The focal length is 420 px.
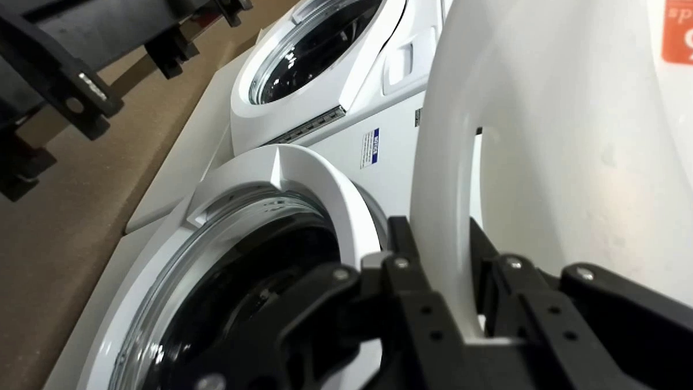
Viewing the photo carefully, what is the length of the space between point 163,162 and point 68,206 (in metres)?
0.284

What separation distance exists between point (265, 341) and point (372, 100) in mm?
631

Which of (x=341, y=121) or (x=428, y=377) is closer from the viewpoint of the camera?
(x=428, y=377)

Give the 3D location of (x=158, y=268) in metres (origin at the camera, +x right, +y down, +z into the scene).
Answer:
(-0.291, 0.114, 0.659)

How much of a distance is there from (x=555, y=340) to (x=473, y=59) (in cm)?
10.1

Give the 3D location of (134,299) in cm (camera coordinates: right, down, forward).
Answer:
(-32.0, 15.7, 64.3)

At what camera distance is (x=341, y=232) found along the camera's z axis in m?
0.440

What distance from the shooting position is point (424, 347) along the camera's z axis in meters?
0.084

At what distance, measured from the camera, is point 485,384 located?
0.239 feet

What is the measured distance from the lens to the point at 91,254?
3.090 feet

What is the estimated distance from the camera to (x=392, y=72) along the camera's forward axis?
2.326 feet

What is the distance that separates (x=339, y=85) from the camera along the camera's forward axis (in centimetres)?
73.2

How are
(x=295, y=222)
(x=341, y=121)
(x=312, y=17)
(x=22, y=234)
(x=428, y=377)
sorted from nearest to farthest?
(x=428, y=377) < (x=295, y=222) < (x=341, y=121) < (x=22, y=234) < (x=312, y=17)

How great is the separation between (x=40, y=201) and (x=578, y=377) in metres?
1.061

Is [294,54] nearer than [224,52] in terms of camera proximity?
Yes

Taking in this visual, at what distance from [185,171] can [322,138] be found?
1.505 ft

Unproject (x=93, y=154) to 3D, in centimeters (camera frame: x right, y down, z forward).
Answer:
(-60.2, -9.5, 101.7)

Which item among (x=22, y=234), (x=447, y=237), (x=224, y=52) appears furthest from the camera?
(x=224, y=52)

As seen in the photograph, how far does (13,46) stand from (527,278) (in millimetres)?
268

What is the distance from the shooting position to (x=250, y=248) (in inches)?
26.64

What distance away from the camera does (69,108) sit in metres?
0.235

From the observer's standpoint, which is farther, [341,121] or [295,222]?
[341,121]

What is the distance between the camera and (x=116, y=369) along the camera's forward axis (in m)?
0.605
